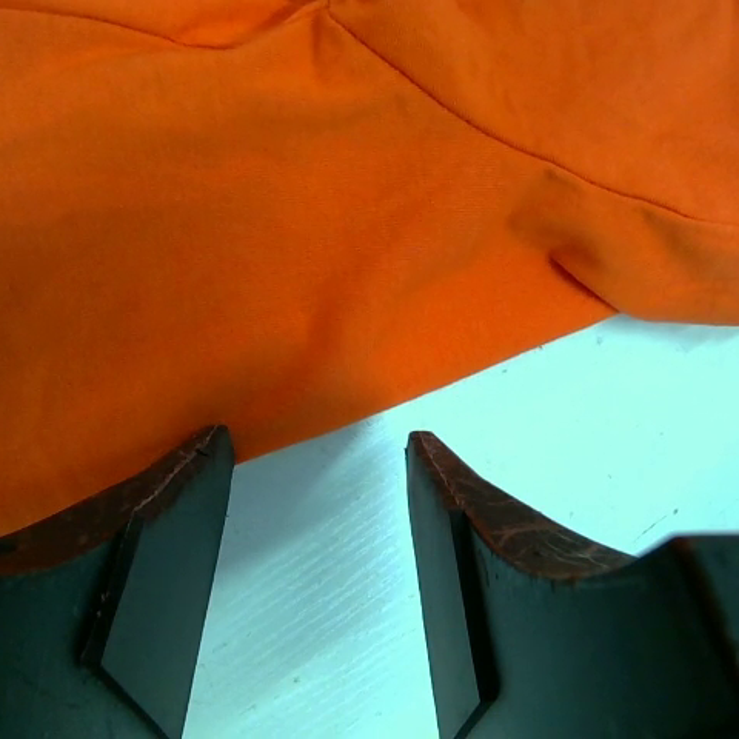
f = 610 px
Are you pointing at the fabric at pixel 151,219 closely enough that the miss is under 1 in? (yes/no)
no

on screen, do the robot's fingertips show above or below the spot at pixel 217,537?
The robot's fingertips appear above the spot at pixel 217,537 in the image.

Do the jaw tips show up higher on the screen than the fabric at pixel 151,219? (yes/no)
No.

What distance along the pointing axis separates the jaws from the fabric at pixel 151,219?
I'd say 2.9 cm.

